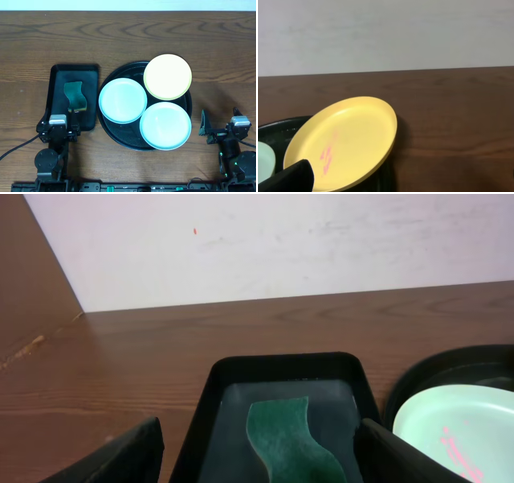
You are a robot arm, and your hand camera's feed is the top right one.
How far left or right should I steer the arm to line up with the yellow plate at (x=343, y=137), in m? No need to be exact.
Maybe 0.11 meters to the left.
In which direction and by how much should the end effector translate sideways to align with the pink smears at (x=328, y=152), in m? No need to be exact.
From here, 0.13 meters to the left.
By how much should the gripper move forward to bring its tips level with the pink smears at (x=328, y=152), in m? No need to be exact.
The pink smears at (x=328, y=152) is 0.19 meters ahead.
how far in front of the tool tip is the yellow plate at (x=343, y=137), along the approach
Answer in m. No need to be exact.
It's 0.22 meters.
